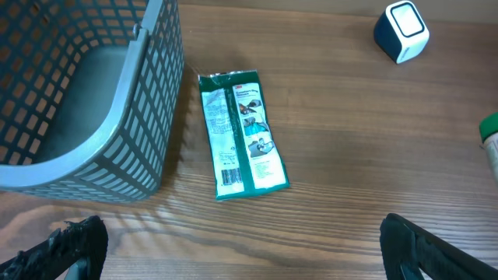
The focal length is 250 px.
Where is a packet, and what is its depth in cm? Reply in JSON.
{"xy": [247, 163], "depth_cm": 48.4}
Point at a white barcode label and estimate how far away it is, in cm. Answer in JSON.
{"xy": [230, 174], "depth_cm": 47.2}
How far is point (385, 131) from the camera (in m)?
0.542
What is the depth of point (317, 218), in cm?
45.7
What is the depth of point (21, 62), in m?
0.432
